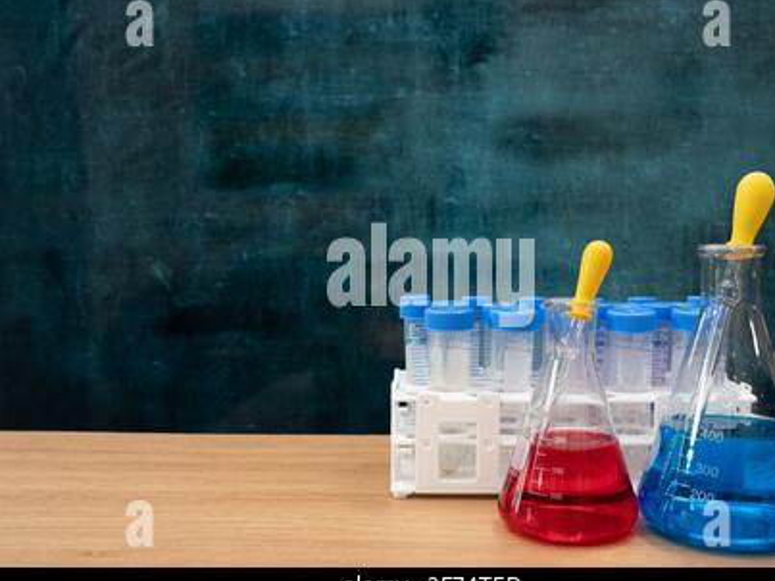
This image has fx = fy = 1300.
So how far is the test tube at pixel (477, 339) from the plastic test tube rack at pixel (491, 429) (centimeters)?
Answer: 7.2 cm
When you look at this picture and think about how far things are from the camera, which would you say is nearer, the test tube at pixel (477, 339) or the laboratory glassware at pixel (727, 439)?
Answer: the laboratory glassware
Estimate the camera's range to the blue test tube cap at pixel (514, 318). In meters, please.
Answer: 0.833 m
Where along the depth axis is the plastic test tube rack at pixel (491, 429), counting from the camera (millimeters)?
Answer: 820 mm
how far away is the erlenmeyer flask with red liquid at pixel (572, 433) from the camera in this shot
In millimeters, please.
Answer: 776 mm
